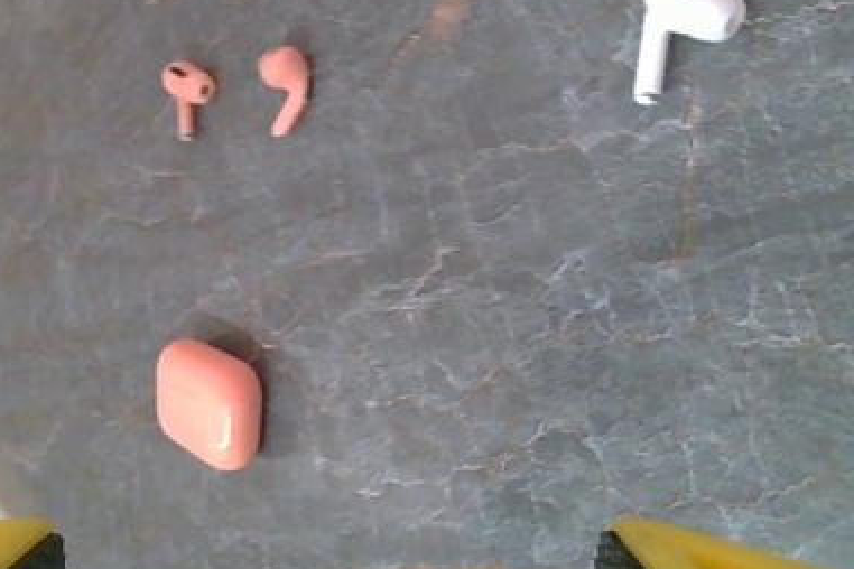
> To set a sponge in the opposite half of the image from the pink case at (209, 393), should the robot put it in the left or right half?
Right
> To move the white earbud at (687, 3) farther from the middle of the picture, which way would it have to go, left or right?
Right
